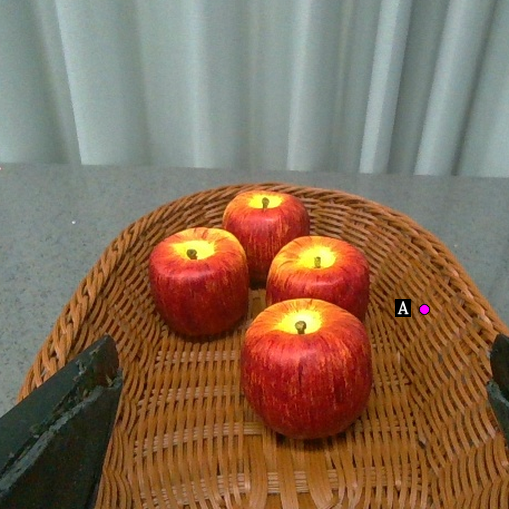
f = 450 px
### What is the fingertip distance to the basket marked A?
~8.6 inches

